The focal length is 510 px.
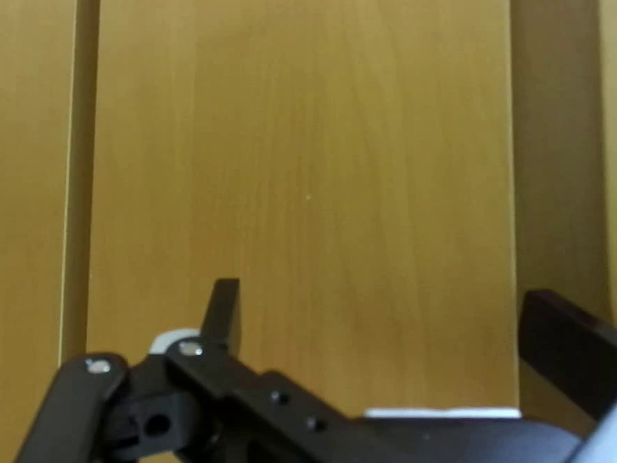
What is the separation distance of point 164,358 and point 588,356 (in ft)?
0.33

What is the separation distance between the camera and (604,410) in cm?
9.0

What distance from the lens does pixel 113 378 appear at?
0.10 m

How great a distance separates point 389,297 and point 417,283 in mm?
11

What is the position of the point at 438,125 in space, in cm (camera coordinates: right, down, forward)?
(4.2, -3.5, 17.1)

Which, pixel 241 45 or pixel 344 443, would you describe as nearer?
pixel 344 443

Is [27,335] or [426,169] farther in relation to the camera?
[27,335]

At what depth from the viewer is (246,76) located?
215 millimetres

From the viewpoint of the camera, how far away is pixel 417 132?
17.5 centimetres

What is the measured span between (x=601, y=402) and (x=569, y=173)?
79 mm

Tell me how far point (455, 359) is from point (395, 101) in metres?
0.09

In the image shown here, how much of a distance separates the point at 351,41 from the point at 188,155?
0.09 meters

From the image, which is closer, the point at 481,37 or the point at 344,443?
the point at 344,443

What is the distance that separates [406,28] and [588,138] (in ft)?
0.23

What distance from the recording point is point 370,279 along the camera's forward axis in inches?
7.04

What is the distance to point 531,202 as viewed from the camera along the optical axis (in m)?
0.16

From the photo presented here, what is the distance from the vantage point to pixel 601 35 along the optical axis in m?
0.15

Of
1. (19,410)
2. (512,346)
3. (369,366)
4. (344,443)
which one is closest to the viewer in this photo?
(344,443)

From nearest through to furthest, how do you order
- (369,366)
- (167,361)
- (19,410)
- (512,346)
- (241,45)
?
(167,361) < (512,346) < (369,366) < (241,45) < (19,410)

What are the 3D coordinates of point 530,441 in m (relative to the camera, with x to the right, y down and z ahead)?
(0.038, 0.036, 0.091)

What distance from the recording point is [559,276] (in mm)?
151

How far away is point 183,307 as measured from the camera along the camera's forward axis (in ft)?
0.73

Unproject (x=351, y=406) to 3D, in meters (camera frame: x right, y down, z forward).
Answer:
(0.015, 0.061, 0.178)
